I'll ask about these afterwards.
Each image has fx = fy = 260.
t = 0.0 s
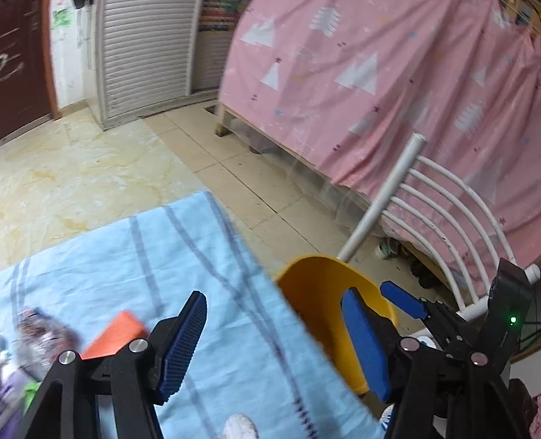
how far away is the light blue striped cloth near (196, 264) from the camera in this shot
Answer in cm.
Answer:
I'd say 24.5 centimetres.
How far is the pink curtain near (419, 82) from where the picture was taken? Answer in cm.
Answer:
Around 86.9 centimetres.
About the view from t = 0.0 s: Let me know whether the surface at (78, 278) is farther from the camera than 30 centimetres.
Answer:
No
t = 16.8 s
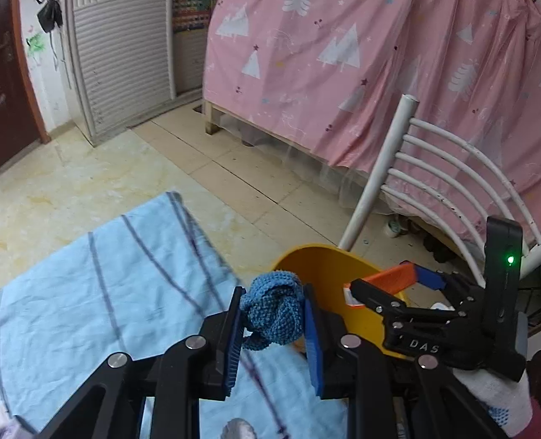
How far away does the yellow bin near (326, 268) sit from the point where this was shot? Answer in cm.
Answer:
It's roughly 41.0 centimetres from the lens.
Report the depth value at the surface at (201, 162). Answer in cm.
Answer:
Roughly 147.2 centimetres from the viewpoint.
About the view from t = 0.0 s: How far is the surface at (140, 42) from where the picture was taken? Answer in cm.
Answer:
125.3 centimetres from the camera.
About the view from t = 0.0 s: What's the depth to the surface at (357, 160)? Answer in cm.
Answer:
About 111.5 centimetres.
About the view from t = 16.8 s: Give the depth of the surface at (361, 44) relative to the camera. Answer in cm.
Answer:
Close to 84.7 centimetres.
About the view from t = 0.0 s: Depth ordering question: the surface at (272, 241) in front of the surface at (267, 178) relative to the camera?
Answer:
Yes
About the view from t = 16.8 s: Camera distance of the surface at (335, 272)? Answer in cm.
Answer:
About 41.2 centimetres from the camera.
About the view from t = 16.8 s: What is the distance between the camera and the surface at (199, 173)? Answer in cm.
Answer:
Maybe 140.6 centimetres.
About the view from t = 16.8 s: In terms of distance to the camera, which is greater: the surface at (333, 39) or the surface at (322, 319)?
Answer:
the surface at (333, 39)
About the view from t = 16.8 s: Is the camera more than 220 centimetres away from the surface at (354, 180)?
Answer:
No
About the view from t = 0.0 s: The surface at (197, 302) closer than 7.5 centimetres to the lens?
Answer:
No
